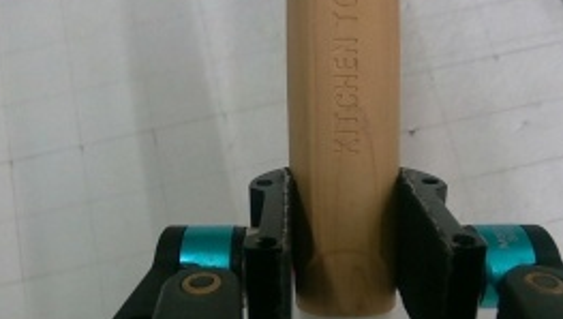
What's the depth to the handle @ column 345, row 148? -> The depth is 8.7 cm.
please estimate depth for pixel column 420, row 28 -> About 16.2 cm.
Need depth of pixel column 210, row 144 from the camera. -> The camera is 15.4 cm from pixel column 210, row 144.
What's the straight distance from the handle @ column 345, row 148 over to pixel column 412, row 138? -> ~7.2 cm
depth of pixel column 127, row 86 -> It's 16.1 cm away.
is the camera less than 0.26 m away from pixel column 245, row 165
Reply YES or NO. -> YES
